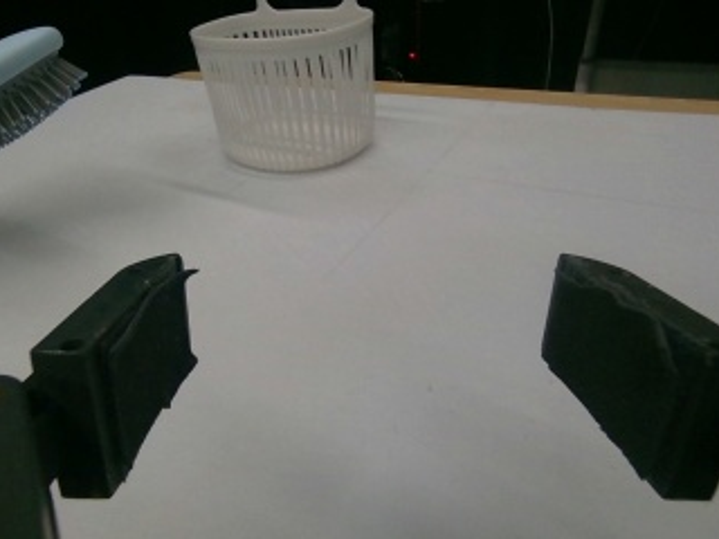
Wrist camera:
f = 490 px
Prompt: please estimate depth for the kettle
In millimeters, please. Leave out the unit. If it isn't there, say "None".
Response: None

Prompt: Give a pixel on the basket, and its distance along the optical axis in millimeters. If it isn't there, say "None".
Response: <290, 90>, 314mm

